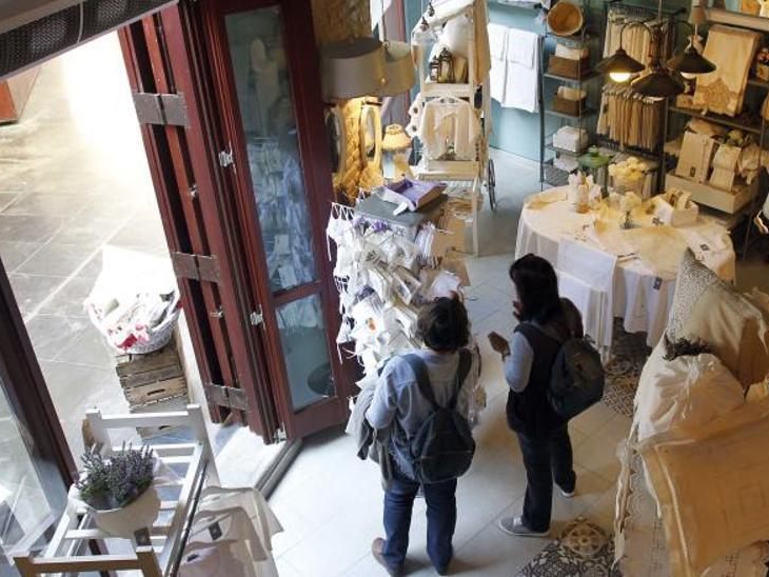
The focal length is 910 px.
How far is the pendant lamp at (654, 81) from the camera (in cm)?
541.8
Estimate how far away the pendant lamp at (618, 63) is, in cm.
577.0
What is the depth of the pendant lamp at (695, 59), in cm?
560.5
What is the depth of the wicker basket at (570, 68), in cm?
800.0
